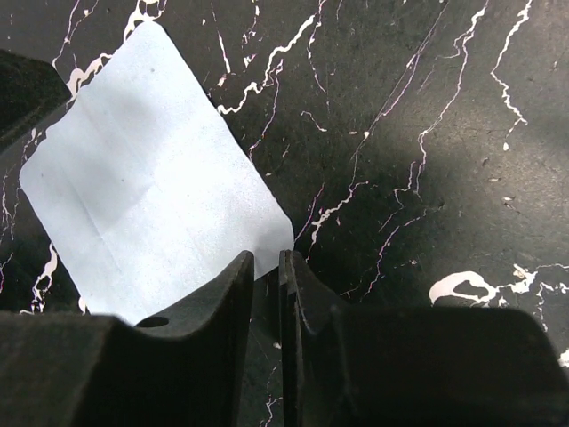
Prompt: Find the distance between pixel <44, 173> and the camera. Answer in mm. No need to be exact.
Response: Around 208 millimeters

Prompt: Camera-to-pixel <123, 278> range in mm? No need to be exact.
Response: Around 193 millimeters

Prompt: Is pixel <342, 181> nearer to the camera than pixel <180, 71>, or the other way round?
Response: Pixel <342, 181>

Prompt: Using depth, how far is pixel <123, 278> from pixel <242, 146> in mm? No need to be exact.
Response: Around 103 millimeters

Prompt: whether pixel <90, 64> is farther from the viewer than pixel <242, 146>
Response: Yes

